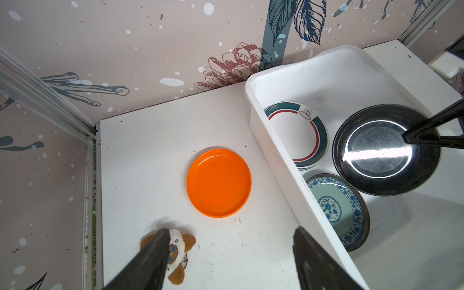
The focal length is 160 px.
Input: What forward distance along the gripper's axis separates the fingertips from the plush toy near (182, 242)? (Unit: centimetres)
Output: Close to 14 cm.
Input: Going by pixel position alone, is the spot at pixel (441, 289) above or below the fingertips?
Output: In the shot, the spot at pixel (441, 289) is below the fingertips.
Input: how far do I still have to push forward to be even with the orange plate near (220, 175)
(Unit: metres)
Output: 0.26 m in the pointing direction.
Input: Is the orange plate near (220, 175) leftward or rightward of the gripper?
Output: Confirmed: left.
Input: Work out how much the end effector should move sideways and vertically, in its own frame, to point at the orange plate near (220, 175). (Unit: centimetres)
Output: The gripper should go 2 cm to the left and 16 cm down.
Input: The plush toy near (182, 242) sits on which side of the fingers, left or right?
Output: Left, that's it.
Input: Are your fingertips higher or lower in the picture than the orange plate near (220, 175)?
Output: The fingertips are lower in the picture.
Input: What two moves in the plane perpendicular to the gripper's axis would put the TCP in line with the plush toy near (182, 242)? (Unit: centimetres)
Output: The in-plane displacement from the gripper axis to the plush toy near (182, 242) amounts to 9 cm to the left and 22 cm down.
